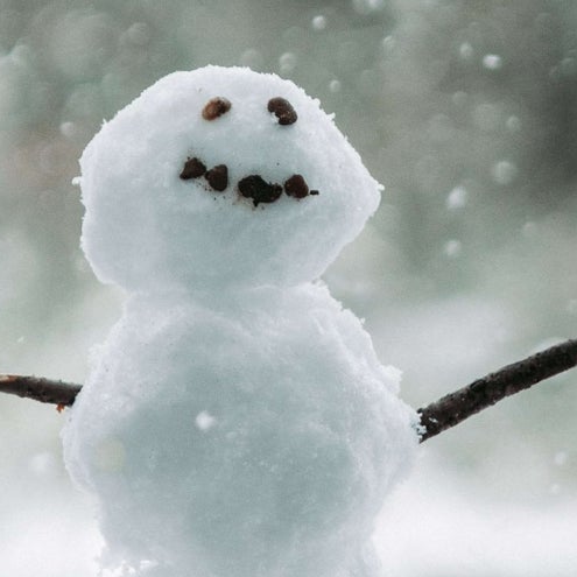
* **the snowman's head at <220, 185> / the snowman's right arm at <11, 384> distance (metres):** 0.12
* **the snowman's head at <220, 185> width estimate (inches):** 4
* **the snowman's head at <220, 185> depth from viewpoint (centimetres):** 66
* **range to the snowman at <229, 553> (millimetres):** 654
